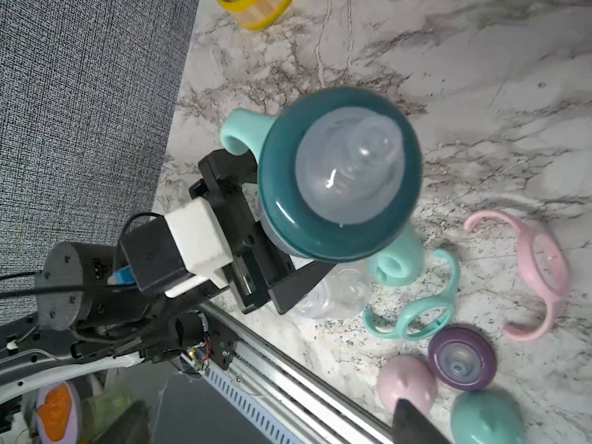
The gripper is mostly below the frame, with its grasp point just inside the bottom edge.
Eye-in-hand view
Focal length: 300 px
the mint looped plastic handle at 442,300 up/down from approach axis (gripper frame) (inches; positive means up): -4.3
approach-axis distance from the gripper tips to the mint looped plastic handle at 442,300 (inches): 8.5
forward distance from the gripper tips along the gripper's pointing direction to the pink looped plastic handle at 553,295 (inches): 6.8
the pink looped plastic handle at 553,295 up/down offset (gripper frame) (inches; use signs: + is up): -2.9
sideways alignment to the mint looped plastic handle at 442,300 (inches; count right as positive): 7.4
